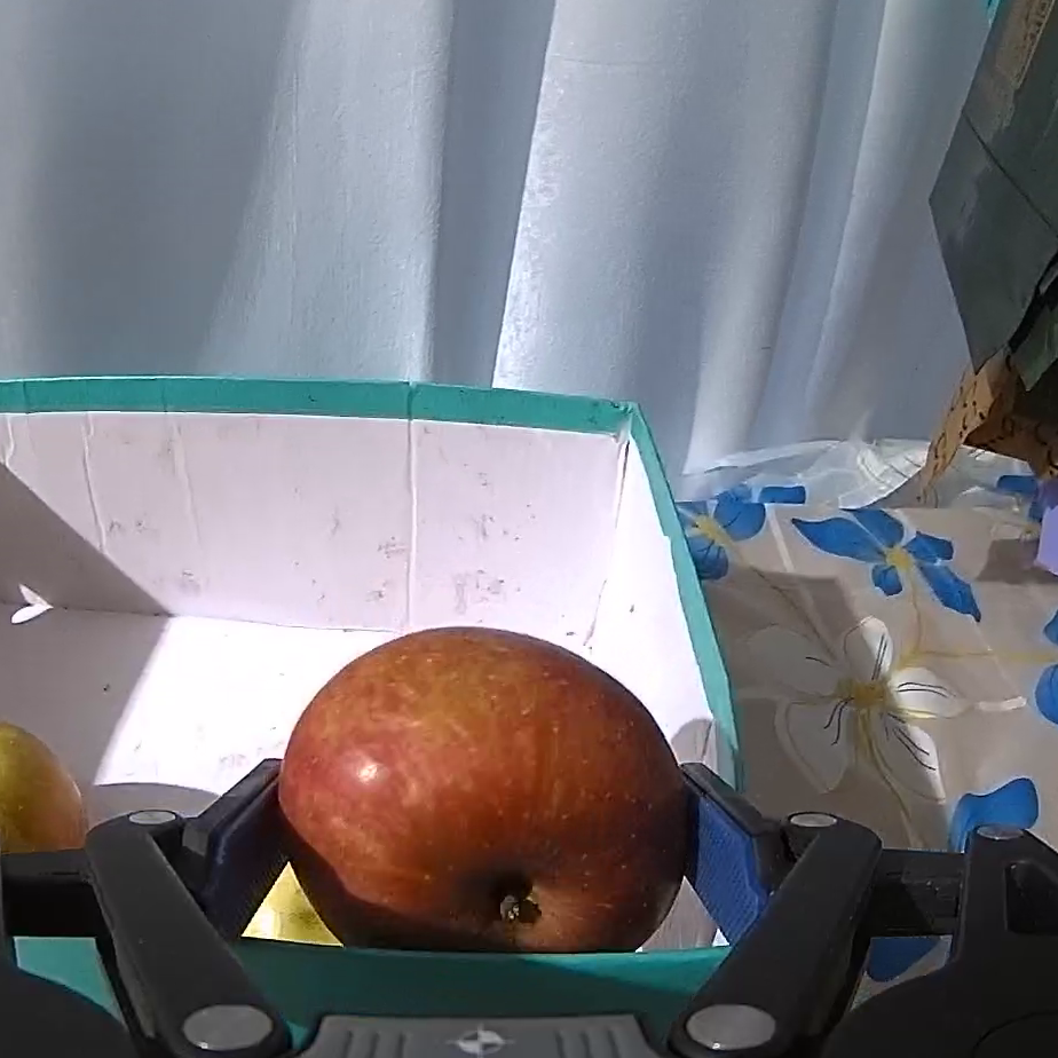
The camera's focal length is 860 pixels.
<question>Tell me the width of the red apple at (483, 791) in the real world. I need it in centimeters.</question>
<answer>5.8cm</answer>
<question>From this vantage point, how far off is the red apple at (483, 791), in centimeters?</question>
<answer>10.6cm</answer>
